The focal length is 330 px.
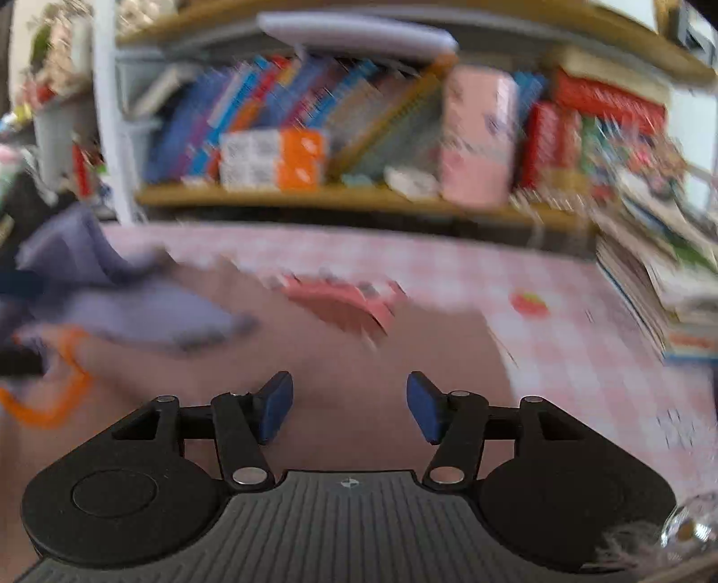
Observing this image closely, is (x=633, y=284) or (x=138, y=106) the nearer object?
(x=633, y=284)

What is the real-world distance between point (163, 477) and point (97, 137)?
99.1 cm

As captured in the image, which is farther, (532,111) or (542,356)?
(532,111)

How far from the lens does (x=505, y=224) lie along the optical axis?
0.372 meters

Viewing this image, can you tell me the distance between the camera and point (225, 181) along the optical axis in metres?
0.436

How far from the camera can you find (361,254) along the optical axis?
33.6cm

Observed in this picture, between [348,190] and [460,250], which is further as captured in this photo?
[348,190]

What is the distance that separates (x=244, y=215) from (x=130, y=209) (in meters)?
0.218

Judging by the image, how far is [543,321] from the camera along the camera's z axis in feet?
0.795

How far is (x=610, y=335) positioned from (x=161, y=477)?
0.315 m

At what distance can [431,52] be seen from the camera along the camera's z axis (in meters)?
0.303

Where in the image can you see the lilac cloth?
[135, 310]

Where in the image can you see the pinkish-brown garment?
(359, 359)

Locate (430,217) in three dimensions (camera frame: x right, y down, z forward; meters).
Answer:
(0.104, -0.101, 0.402)

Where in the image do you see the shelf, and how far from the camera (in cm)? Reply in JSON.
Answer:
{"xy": [314, 193], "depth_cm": 41.3}

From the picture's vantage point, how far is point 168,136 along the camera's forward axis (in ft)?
1.560

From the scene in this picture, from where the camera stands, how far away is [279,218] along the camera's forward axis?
47.2 cm

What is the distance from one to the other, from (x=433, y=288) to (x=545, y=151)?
0.285 metres

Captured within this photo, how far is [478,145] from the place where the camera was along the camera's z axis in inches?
12.53

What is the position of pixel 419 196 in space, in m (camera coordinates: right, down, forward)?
(0.086, -0.122, 0.383)
